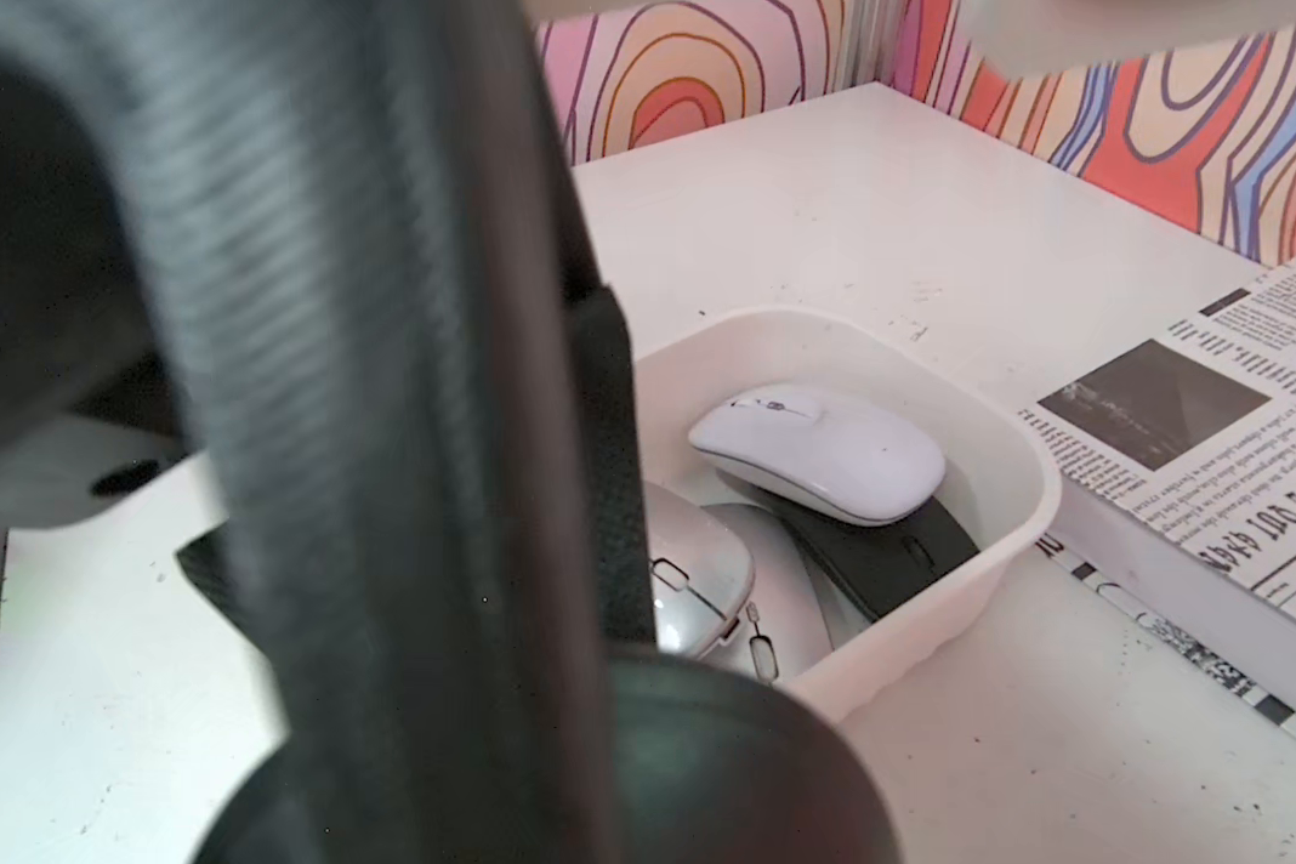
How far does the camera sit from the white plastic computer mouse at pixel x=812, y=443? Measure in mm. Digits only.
347
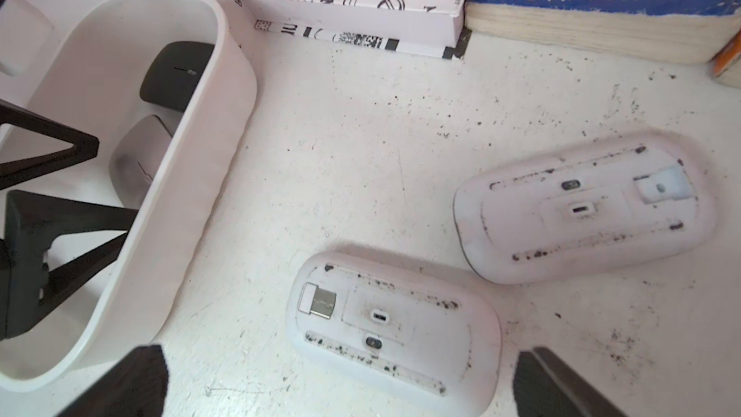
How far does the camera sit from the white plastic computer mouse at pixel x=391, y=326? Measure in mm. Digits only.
181
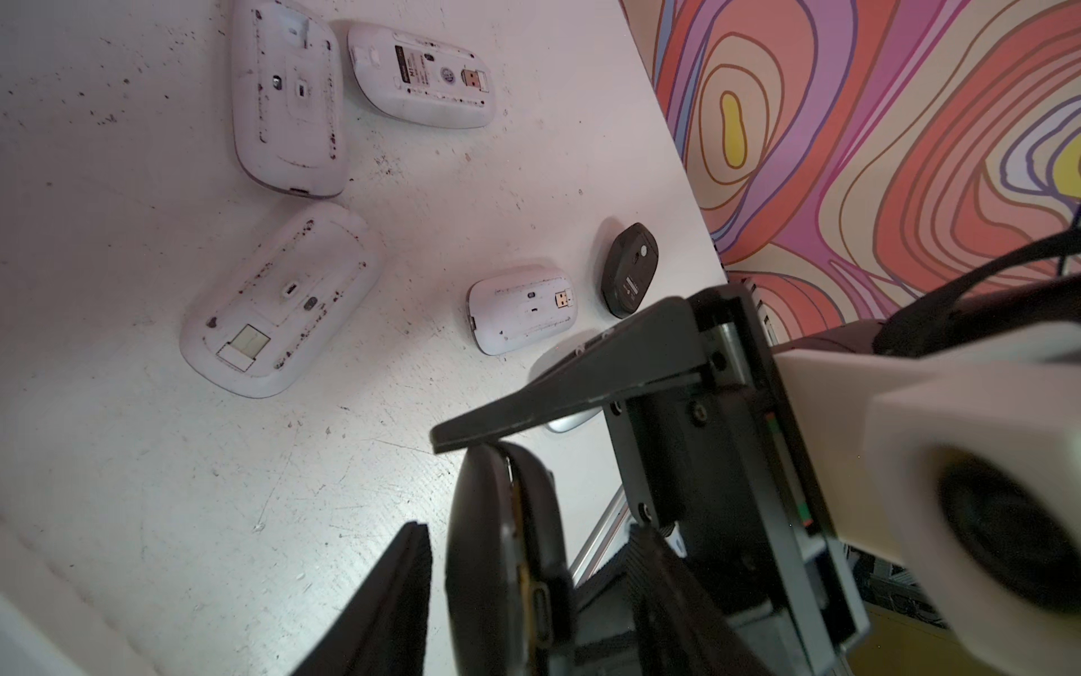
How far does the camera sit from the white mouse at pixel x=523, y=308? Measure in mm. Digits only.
298
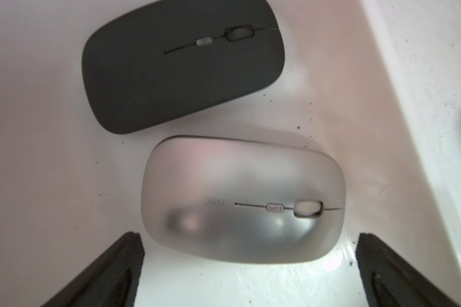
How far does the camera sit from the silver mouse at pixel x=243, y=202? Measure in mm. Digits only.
106
